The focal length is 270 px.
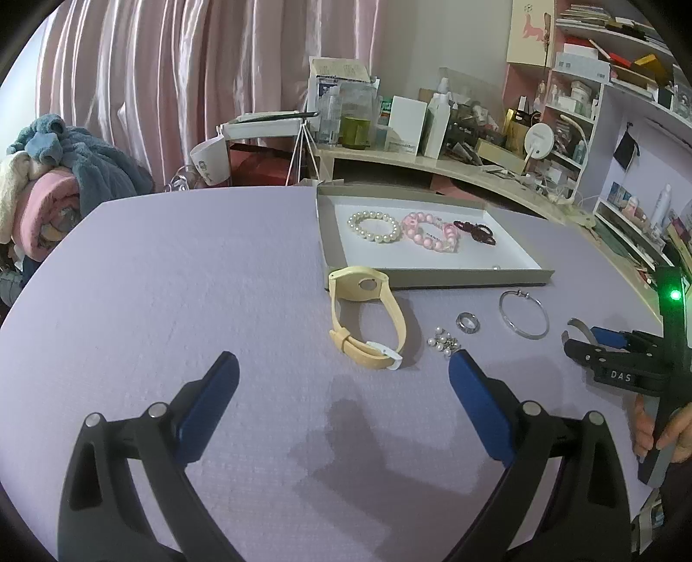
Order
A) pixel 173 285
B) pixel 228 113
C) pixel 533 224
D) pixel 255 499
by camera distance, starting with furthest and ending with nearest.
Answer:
pixel 228 113
pixel 533 224
pixel 173 285
pixel 255 499

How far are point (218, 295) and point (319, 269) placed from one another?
0.10 metres

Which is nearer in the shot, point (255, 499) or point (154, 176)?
point (255, 499)

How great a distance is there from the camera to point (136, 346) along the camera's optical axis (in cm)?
16.5

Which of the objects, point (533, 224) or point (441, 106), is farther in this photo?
point (441, 106)

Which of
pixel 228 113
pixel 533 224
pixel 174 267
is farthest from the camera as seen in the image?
pixel 228 113

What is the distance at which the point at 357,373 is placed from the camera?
0.592 feet

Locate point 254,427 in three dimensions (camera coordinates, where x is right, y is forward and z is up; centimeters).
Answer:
(-5.6, 14.1, -9.0)

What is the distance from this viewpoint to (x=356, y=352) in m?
0.18

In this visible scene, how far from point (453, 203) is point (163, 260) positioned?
42.9 cm

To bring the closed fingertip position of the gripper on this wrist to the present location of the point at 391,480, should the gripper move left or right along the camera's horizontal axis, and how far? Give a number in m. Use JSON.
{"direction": "right", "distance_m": 0.028}

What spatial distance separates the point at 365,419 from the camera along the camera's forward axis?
154mm

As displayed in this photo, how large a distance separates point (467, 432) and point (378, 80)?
972mm

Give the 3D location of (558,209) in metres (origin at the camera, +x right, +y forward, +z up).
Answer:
(0.742, 0.677, 0.252)

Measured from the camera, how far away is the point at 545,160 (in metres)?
0.82

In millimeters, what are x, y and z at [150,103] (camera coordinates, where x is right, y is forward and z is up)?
(-755, 638, 696)

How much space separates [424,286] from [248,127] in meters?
0.58

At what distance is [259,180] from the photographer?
65.9 cm

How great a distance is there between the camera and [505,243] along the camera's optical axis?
35.8 centimetres

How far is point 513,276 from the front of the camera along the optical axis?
0.26 m

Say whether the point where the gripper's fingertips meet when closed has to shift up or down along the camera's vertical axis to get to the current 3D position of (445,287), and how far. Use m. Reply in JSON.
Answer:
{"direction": "up", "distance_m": 0.030}

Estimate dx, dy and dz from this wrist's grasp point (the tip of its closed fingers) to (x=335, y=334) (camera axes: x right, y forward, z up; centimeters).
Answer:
(-0.6, 5.4, -0.2)

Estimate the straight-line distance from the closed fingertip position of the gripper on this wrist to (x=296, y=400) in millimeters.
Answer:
60

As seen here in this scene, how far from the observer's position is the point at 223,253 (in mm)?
268

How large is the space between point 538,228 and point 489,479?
1.689 feet

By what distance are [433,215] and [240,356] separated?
32.9 centimetres

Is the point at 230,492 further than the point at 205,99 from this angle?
No
